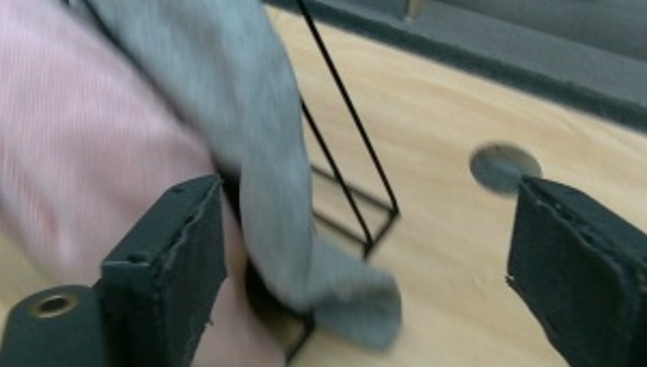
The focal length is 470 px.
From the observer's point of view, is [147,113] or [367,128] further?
[367,128]

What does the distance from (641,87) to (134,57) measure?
56.14 inches

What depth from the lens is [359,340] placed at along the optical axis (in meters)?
0.257

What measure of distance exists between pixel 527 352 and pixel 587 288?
0.664ft

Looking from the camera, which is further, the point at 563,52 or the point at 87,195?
the point at 563,52

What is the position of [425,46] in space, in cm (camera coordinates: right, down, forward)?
(30.3, -40.5, 137.7)

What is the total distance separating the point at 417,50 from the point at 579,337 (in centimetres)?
136.9

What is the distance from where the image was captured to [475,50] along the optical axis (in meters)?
1.355

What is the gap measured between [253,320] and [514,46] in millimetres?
1352

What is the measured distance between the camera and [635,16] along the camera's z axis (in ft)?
4.701

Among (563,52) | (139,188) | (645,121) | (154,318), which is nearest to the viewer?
(154,318)

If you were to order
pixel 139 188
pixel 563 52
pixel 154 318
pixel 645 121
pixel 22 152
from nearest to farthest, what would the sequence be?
pixel 154 318, pixel 22 152, pixel 139 188, pixel 645 121, pixel 563 52

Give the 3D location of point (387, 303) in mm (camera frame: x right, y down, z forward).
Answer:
(35, 66, 257)

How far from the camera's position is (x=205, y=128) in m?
0.167

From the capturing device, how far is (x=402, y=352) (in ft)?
0.831

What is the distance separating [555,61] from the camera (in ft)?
4.310

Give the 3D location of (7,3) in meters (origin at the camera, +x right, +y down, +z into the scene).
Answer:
(-0.093, -0.053, 0.137)

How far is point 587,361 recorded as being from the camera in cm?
7.6

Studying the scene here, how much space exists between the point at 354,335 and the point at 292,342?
3.4 centimetres

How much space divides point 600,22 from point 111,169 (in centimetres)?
164.5

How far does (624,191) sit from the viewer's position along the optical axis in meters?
0.315

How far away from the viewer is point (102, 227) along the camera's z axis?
14.5 cm

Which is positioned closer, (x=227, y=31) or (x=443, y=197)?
(x=227, y=31)
